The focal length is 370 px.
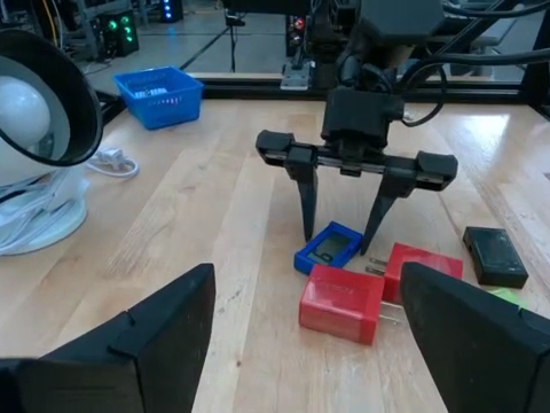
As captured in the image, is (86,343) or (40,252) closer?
(86,343)

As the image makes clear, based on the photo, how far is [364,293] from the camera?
26.5 centimetres

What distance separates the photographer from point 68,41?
4.304 m

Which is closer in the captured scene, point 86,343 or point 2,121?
point 86,343

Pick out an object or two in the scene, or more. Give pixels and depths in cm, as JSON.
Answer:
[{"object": "dark grey block", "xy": [495, 255], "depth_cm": 30.9}]

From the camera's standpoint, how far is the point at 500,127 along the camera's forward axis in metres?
0.567

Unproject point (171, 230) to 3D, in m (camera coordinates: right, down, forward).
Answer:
(-0.105, 0.024, 0.373)

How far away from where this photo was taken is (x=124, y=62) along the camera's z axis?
4282 mm

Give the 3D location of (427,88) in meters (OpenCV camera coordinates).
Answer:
(0.276, -0.212, 0.673)

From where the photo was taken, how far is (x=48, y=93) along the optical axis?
1.098ft

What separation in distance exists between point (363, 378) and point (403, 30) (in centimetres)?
24.5

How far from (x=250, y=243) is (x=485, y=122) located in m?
0.455

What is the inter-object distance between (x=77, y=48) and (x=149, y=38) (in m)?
1.025

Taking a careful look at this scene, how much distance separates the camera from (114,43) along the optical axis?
14.982 ft

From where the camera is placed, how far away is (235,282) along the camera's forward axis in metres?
0.313

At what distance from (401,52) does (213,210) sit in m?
0.235

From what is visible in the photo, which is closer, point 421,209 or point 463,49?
point 421,209

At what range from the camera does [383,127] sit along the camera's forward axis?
0.298 meters
